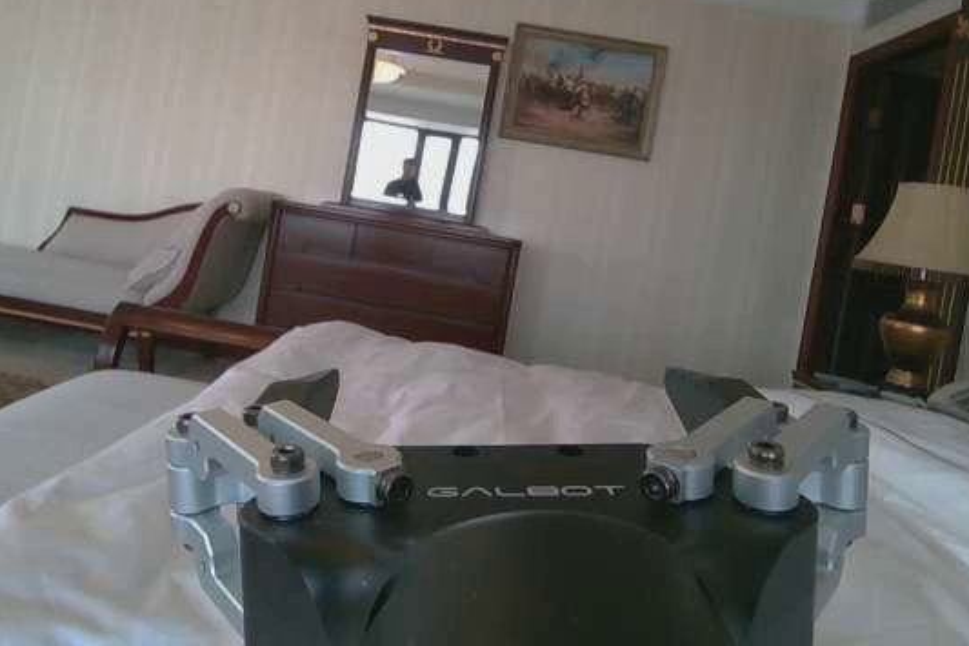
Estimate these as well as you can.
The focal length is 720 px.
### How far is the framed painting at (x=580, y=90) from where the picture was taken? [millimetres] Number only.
3682

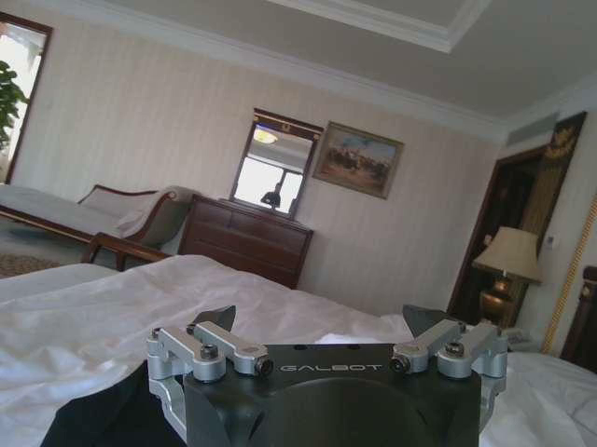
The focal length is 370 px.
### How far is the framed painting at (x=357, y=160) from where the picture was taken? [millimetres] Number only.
3717

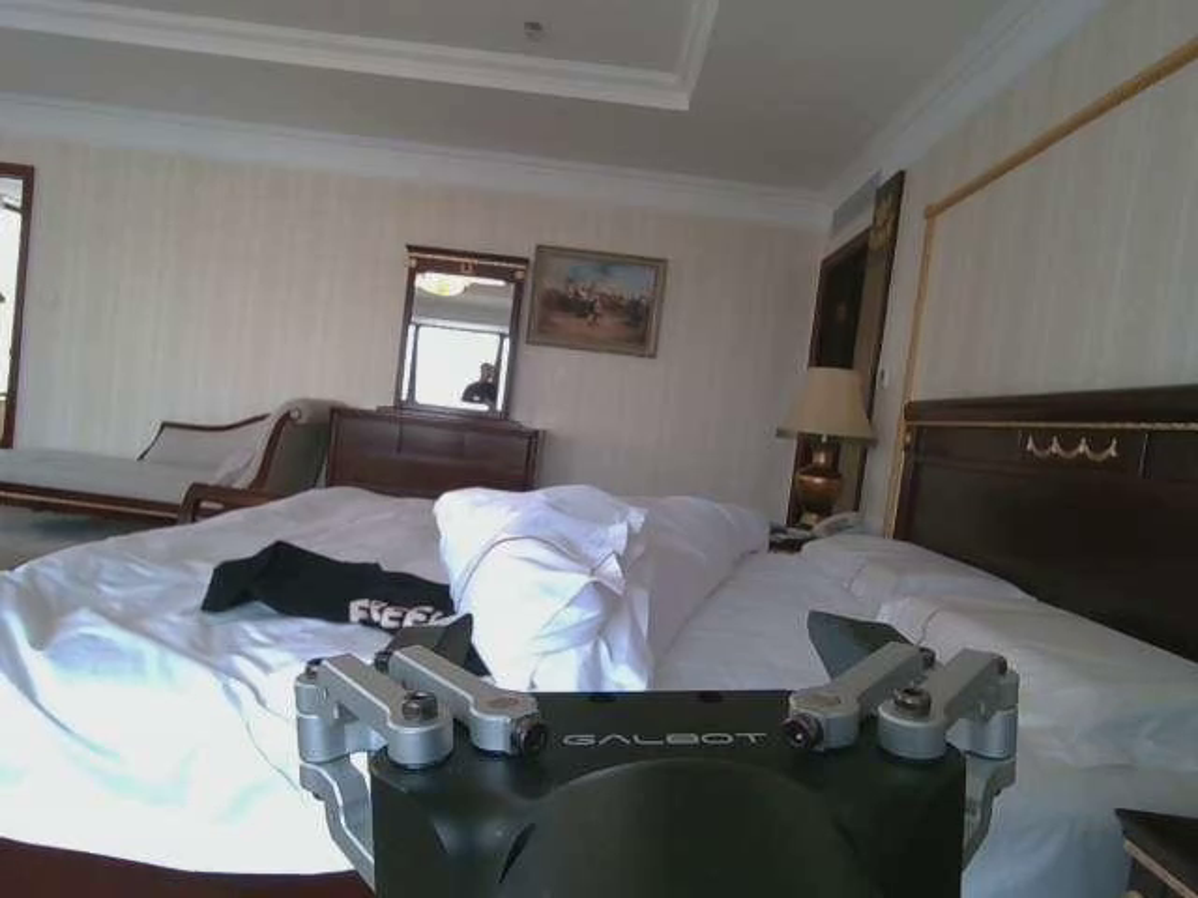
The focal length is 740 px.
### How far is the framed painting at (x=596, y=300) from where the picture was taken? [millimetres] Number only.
4432

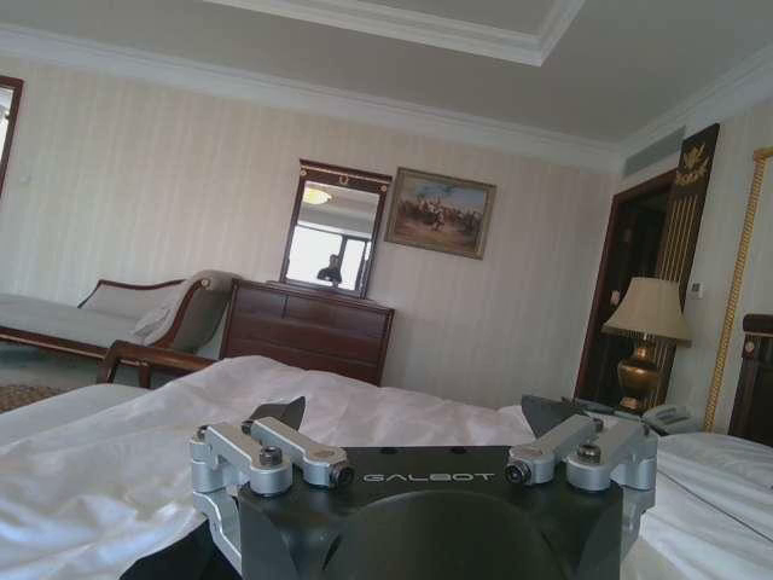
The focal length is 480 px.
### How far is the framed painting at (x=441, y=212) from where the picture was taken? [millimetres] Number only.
3747

